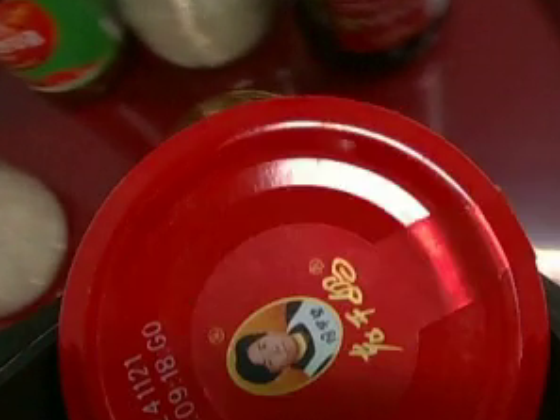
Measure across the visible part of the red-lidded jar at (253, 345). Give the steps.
Physical size ≈ 6.2 cm
Endpoints: (61, 345), (547, 345)
Size in the image = 547 - 61 = 486 px
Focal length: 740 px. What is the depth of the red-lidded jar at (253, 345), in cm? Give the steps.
Distance = focal length * physical size / size in the image = 740 * 6.2 / 486 = 9.4 cm
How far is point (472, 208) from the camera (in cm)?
9.7
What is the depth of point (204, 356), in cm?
9.3
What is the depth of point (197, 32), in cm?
28.9
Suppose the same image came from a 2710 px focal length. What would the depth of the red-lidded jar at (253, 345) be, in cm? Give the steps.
Distance = focal length * physical size / size in the image = 2710 * 6.2 / 486 = 34.6 cm
